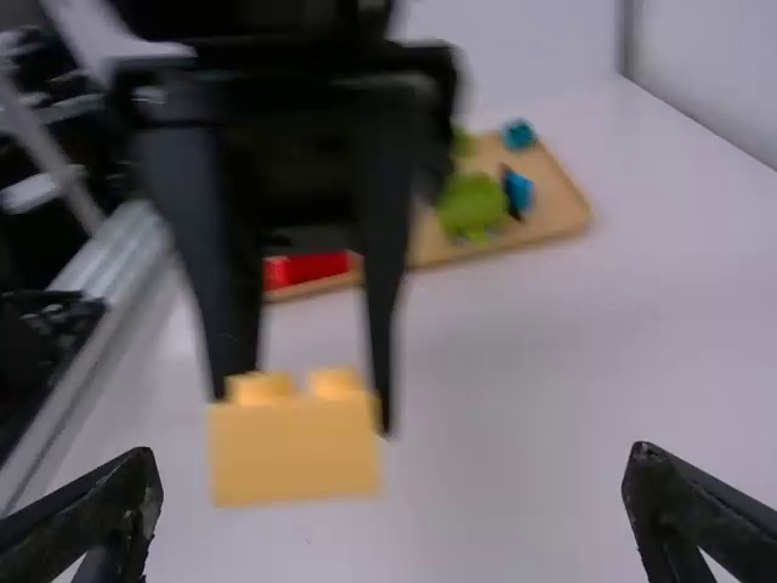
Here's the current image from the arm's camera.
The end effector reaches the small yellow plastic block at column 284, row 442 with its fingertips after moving 0.9 in left, 0.1 in up and 0.3 in forward.
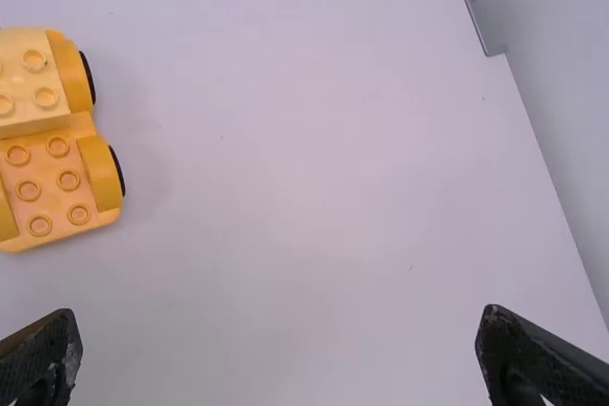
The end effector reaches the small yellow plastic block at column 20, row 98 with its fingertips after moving 4.1 in left, 1.3 in up and 3.5 in forward.
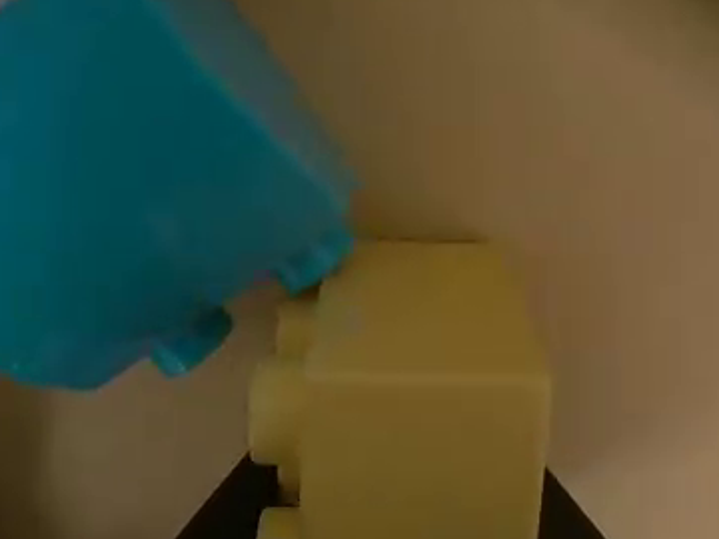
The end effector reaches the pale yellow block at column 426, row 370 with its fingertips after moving 0.1 in right, 1.4 in up and 0.9 in back.
